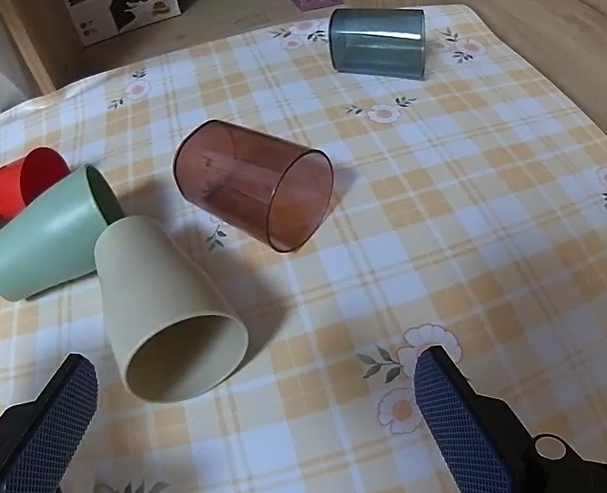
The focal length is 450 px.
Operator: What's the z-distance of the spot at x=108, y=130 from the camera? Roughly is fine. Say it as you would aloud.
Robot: Forty-two centimetres
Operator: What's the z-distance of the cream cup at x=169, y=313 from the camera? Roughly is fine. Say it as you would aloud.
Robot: Twenty-one centimetres
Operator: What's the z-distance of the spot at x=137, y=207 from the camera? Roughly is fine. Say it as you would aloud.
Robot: Thirty-five centimetres
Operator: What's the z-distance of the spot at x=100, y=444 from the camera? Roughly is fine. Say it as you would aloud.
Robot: Twenty-three centimetres
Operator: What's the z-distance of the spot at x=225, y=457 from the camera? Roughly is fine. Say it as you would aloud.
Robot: Twenty-three centimetres
